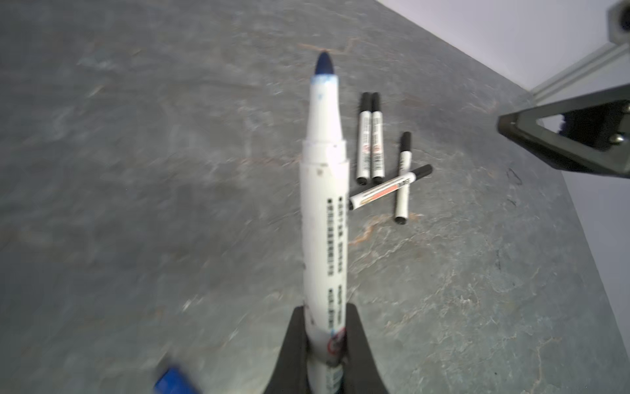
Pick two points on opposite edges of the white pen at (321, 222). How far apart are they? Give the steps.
Real size ≈ 1.2 cm
Opposite edges: (302, 222), (346, 222)
Size in the image = 346 - 302 = 44 px
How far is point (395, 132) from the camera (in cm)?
34.2
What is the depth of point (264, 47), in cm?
28.8
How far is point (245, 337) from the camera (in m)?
0.187
